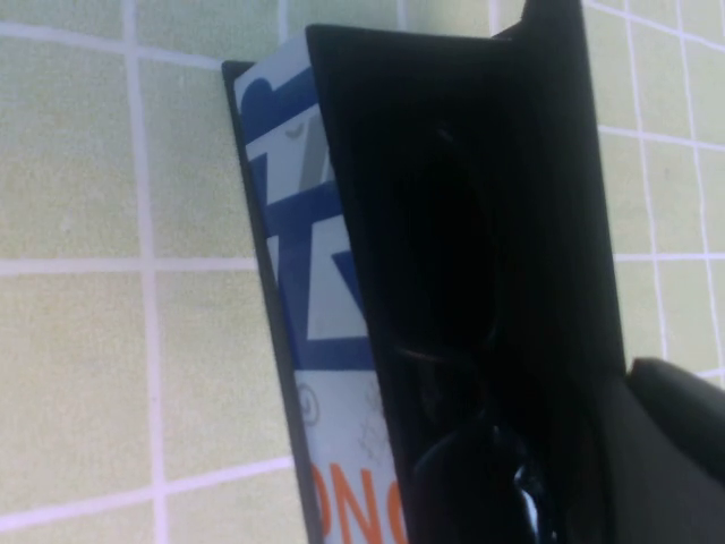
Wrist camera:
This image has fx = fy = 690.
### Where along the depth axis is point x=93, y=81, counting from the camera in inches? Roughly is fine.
about 6 in

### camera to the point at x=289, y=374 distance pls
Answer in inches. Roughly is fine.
about 6 in

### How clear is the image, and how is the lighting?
The image is rather soft, with the pale surface well lit and the dark parts too black to show much detail.

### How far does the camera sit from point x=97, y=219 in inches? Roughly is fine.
about 6 in

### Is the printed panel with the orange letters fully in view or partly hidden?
Partly hidden

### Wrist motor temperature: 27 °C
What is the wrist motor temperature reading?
27 °C

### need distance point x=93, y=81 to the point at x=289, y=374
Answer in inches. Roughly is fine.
about 3 in

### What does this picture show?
A close view of a large black object beside a dark-edged panel with blue, white and orange print, over a pale surface marked with a grid of light lines.

